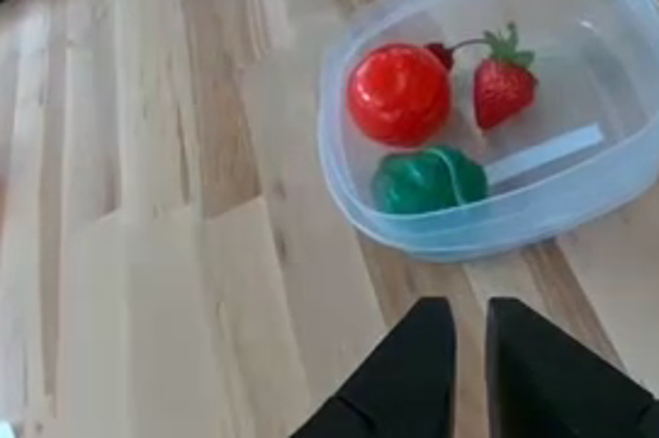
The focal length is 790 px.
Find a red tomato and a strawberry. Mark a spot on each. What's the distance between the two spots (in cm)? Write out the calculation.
Red tomato: at (402, 96), depth ~ 39.6 cm
Strawberry: at (504, 83), depth ~ 39.4 cm
Gap in the image plane ~ 5.1 cm
Depth gap = 39.6 - 39.4 = 0.2 cm
Straight-line distance = sqrt(gap in the image plane**2 + depth gap**2) = sqrt(5.1**2 + 0.2**2) = 5.1 cm
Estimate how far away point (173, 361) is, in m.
0.391
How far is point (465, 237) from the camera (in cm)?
34.9
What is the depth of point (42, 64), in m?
0.609
